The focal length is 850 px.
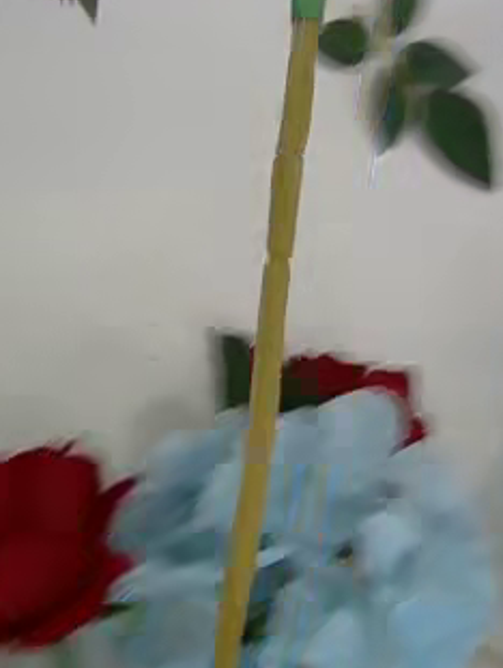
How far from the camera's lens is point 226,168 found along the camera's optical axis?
48.0cm

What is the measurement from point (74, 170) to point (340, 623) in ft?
0.858

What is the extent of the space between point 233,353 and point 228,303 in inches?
2.47

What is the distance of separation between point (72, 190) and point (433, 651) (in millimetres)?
273

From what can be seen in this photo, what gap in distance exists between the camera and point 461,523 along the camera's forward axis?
321 mm

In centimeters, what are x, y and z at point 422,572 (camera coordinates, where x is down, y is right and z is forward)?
(8.6, 6.1, 29.9)

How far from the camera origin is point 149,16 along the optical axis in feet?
1.643

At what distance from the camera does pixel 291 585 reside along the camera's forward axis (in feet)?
0.982

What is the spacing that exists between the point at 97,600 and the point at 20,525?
42 millimetres

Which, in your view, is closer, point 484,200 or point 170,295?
point 170,295

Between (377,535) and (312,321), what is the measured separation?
19.5cm

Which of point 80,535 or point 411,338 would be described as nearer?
point 80,535

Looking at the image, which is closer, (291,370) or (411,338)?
(291,370)

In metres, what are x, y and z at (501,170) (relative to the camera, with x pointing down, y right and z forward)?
(-0.106, 0.166, 0.601)

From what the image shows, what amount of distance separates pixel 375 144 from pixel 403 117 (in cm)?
3.4

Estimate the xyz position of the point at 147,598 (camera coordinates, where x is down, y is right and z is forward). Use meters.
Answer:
(0.100, -0.039, 0.306)

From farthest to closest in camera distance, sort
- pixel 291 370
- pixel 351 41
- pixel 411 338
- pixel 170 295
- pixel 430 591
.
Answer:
1. pixel 351 41
2. pixel 411 338
3. pixel 170 295
4. pixel 291 370
5. pixel 430 591

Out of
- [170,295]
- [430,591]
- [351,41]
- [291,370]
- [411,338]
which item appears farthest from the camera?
[351,41]

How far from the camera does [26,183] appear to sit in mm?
412

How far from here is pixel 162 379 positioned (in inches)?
15.83

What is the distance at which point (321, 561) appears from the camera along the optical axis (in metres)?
0.300

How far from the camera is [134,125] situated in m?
0.461

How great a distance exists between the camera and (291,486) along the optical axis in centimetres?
31.2
